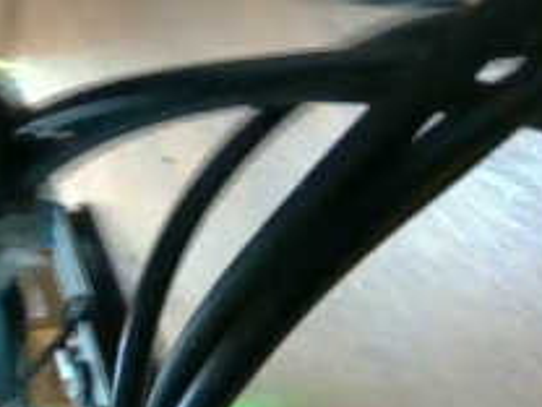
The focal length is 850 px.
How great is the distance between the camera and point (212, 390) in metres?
0.078

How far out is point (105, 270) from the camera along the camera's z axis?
550mm

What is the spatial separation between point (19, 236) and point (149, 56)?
0.345m

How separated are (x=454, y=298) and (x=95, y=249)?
38.0 centimetres

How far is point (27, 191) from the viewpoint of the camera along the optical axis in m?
0.099

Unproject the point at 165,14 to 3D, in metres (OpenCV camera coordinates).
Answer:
(-0.052, -0.092, 0.405)

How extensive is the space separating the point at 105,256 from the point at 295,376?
0.905 feet

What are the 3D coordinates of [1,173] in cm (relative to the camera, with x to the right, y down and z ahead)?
(-3.1, -0.3, 9.5)

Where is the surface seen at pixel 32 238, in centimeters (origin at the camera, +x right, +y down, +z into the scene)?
(-2.9, 0.4, 10.0)

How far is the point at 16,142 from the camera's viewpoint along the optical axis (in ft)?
0.317

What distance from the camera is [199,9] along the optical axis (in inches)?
14.36

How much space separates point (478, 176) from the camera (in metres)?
0.211

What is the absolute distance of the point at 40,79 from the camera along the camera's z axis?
2.376 ft

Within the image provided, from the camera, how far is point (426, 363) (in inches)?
9.38

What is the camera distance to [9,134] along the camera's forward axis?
9.6cm
